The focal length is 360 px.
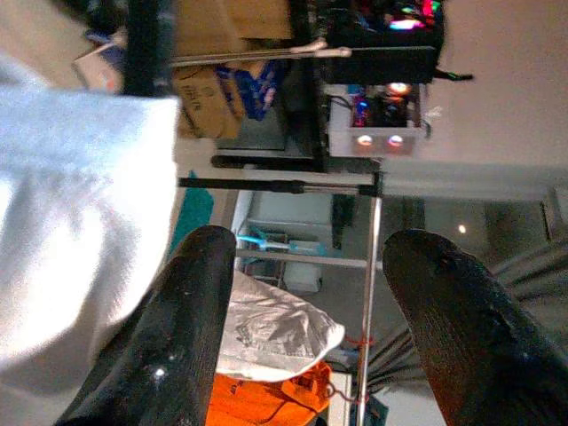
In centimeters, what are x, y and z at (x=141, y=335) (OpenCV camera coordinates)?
(-2.4, 2.1, 5.9)

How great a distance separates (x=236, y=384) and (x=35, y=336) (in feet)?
2.730

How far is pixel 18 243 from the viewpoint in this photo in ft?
0.261

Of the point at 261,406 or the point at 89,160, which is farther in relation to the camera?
the point at 261,406

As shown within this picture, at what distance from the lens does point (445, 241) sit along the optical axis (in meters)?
0.086

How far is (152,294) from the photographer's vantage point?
0.069 m

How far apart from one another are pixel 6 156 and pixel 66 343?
4.5 cm

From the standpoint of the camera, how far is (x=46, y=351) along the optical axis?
3.08 inches

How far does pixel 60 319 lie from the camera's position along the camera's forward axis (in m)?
0.078

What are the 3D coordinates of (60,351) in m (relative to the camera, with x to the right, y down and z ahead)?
(-0.049, 0.031, 0.078)

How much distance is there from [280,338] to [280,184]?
1.162ft

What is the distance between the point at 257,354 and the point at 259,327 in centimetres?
6.1

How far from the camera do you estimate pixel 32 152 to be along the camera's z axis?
8.2 centimetres

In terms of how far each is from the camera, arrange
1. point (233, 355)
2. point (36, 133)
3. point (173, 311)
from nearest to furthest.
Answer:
point (173, 311) < point (36, 133) < point (233, 355)

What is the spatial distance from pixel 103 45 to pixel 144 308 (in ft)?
3.947

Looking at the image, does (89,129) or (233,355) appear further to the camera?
(233,355)

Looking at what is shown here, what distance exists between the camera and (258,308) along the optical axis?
85.1cm

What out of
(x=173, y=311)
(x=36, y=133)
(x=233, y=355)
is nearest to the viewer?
(x=173, y=311)

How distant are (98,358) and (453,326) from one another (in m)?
0.065

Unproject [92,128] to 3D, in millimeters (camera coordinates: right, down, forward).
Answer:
(-46, -20, 86)

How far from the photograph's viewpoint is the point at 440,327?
0.073 meters

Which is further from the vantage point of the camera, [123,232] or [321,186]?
[321,186]

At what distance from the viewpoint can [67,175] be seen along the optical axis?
8.1 centimetres
